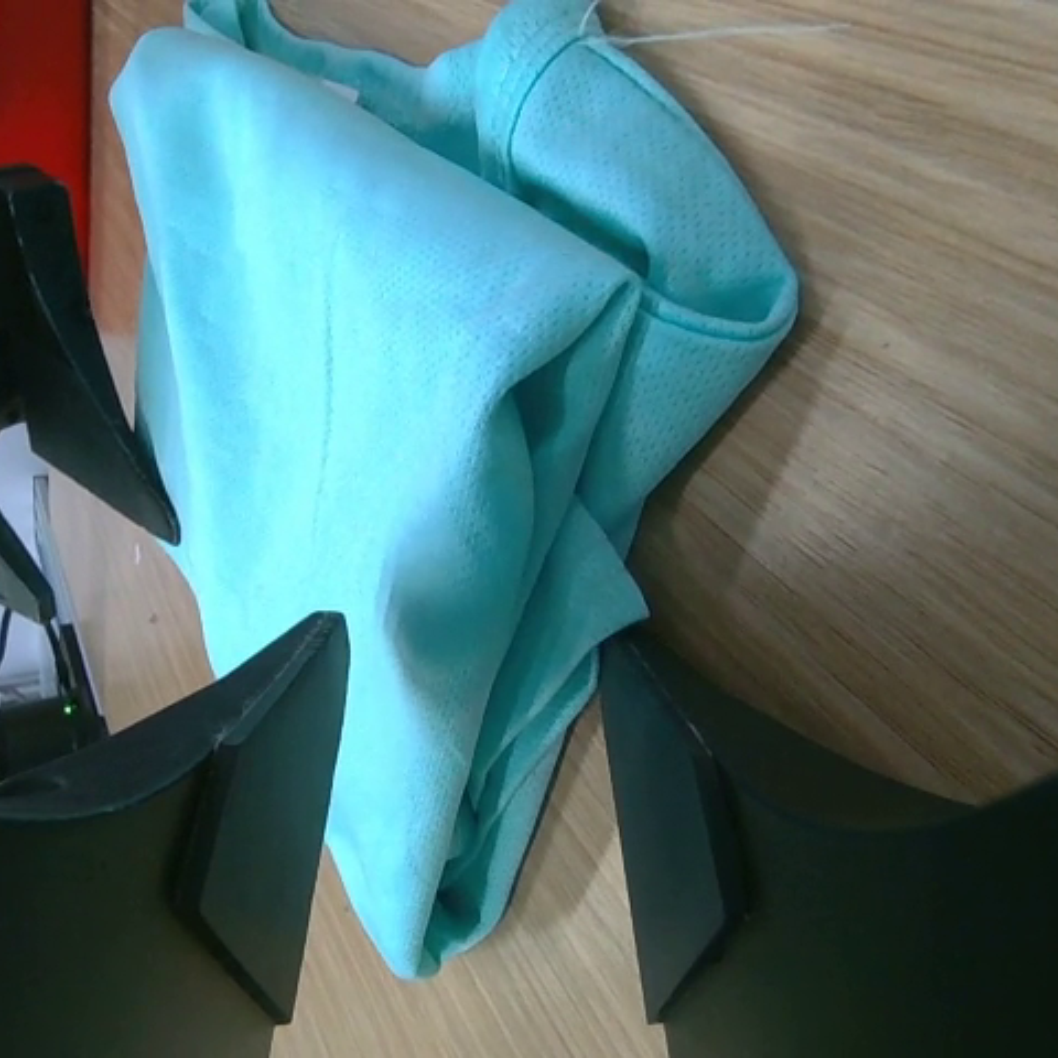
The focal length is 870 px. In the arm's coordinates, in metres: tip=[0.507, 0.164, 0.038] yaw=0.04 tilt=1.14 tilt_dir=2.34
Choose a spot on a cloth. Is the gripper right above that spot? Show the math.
Cloth: at (455, 298)
Spot straight below the gripper: (469, 632)
Gap right in the image ≈ 0.011 m
Gap up in the image ≈ 0.055 m
Image right, in the arm's axes = (cos(yaw), sin(yaw)) = (cos(0.04), sin(0.04)) = (0.999, 0.040)
Image up, in the arm's axes = (-sin(yaw), cos(yaw)) = (-0.040, 0.999)
Move = gap right * image right + gap up * image up = 0.011 * (0.999, 0.040) + 0.055 * (-0.040, 0.999) = (0.009, 0.055) m
Goal = tip + move = (0.507, 0.164) + (0.009, 0.055) = (0.516, 0.219) m
Length of the move = sqrt(0.009^2 + 0.055^2) = 0.056 m
Lined up (within 0.02 m)? 0.056 >= 0.02, so no
